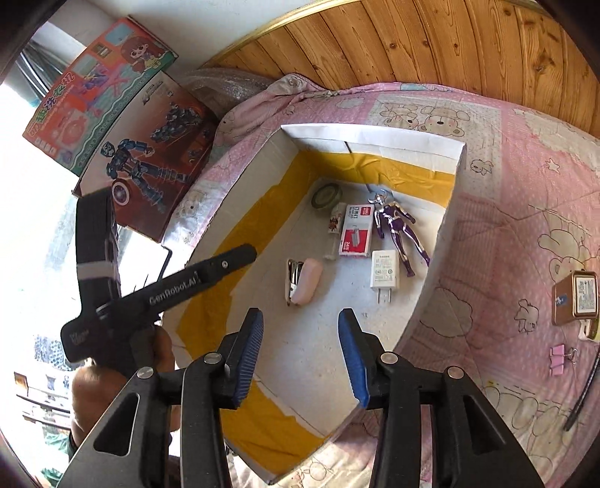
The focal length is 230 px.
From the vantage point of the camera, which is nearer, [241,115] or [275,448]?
[275,448]

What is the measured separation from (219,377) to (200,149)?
729mm

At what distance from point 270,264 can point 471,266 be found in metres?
0.271

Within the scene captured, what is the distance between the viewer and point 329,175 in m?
0.321

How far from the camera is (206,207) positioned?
522 mm

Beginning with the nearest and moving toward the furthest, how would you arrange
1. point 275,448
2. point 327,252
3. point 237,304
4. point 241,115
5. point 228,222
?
point 275,448
point 228,222
point 327,252
point 237,304
point 241,115

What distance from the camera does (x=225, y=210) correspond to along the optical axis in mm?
258

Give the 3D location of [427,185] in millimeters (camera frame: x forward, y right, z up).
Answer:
(210, 135, 73)

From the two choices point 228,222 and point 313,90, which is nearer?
point 228,222

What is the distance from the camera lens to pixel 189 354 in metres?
0.234

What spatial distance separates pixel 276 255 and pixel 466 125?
1.238ft

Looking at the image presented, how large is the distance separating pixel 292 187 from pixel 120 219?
0.514 metres

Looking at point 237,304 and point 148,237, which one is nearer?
point 237,304

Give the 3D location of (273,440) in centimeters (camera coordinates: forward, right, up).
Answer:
(16.5, -2.5, -17.5)

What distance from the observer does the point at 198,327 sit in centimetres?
28.5

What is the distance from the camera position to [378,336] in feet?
0.751

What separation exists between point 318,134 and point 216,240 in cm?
17.2

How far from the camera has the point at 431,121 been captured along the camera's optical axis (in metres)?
0.290

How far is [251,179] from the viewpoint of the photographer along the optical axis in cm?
26.7

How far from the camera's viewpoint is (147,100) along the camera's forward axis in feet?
1.446

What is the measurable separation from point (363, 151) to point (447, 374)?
22.6cm

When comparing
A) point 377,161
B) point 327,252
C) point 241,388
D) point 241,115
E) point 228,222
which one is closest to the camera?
point 241,388

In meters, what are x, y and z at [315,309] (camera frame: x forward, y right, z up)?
(0.280, 0.019, -0.068)
